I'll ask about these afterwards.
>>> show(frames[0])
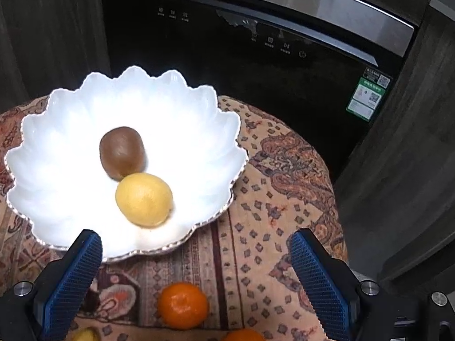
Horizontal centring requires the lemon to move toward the right.
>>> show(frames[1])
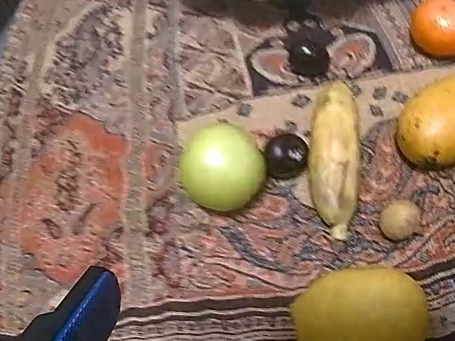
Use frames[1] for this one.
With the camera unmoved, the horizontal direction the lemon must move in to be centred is left.
